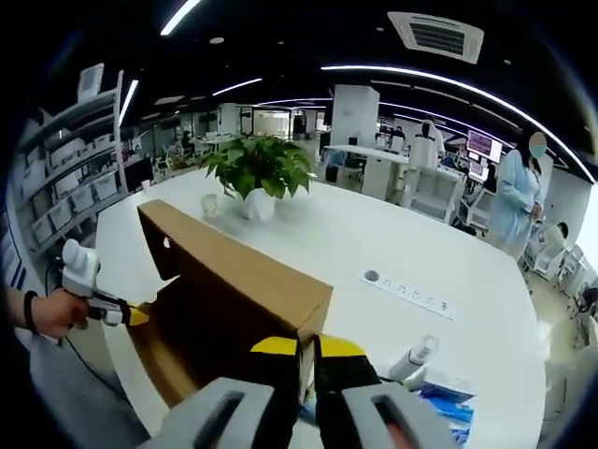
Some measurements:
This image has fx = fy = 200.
Operator: Need depth of the table at pixel column 467, row 309 from the camera.
Robot: 373 mm
Operator: So how far away from us is the surface at column 334, row 210 in this picture?
Robot: 806 mm
Operator: How far away does the bottle at pixel column 411, row 357 sit from the point where this was shot?
Robot: 215 mm
Operator: At what distance from the camera does the surface at column 201, row 107 appear?
Robot: 4483 mm
Operator: What distance separates the power strip at pixel column 411, row 292 from the camera?
Robot: 436 mm
Operator: Is the surface at column 399, row 123 nearer to the camera than the surface at column 393, row 159, or the other way round?
Robot: the surface at column 393, row 159
Operator: Need to know the nearer one: the surface at column 215, row 152 or the surface at column 158, row 167.
Robot: the surface at column 215, row 152
Operator: how far the power strip at pixel column 411, row 292 from the surface at column 201, row 107
Robot: 6969 mm
